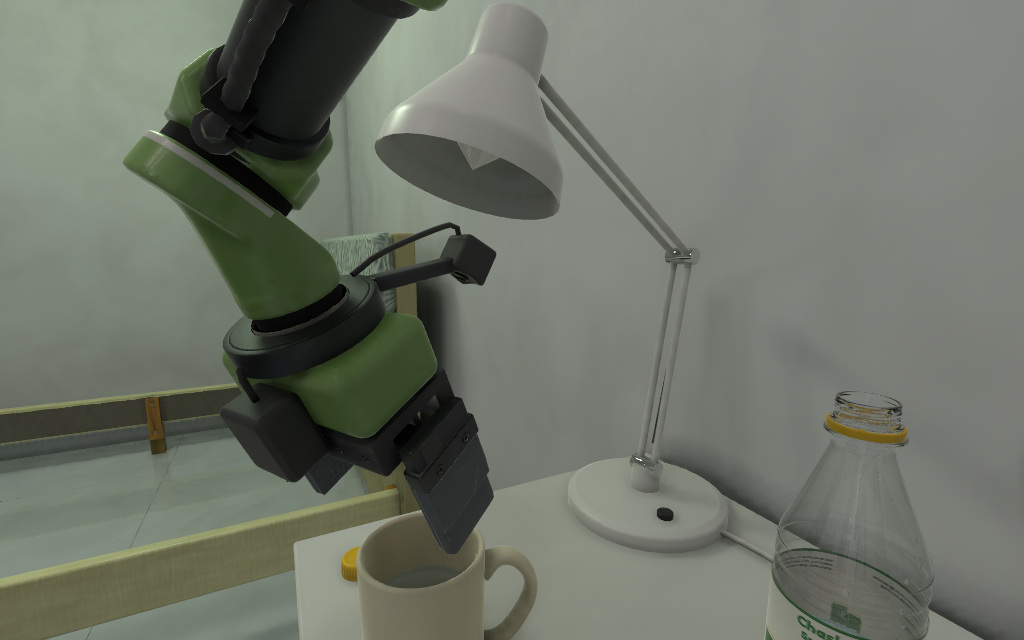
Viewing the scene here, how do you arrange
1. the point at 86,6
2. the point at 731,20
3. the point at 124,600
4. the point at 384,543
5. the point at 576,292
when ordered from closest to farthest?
the point at 384,543 < the point at 731,20 < the point at 576,292 < the point at 124,600 < the point at 86,6

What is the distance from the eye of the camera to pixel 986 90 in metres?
0.33

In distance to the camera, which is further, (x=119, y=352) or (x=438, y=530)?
(x=119, y=352)

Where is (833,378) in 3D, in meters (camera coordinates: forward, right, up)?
(0.435, 0.301, -0.055)

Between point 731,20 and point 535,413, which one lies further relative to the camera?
point 535,413

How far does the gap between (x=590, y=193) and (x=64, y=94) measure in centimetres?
293.4

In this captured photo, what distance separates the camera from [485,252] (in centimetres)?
27.3

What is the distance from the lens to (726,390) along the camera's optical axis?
542mm

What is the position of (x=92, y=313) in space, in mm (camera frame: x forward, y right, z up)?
(2453, -2212, 34)

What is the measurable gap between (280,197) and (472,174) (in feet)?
0.78

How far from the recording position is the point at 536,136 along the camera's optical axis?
289 mm

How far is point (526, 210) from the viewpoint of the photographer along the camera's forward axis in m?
0.39

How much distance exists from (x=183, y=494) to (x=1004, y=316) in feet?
8.55

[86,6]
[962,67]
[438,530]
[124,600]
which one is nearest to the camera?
[438,530]

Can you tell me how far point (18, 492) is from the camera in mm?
2065

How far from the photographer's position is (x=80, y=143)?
2.34m

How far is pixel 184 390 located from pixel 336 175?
4.878 ft

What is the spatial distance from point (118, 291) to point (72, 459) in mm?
886

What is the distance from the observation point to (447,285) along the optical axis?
1.40 m

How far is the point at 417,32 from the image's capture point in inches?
58.77

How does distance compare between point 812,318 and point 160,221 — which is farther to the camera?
point 160,221

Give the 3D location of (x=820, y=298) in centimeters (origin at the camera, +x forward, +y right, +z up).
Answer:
(44.1, 29.2, 2.0)

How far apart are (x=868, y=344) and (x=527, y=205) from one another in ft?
1.06
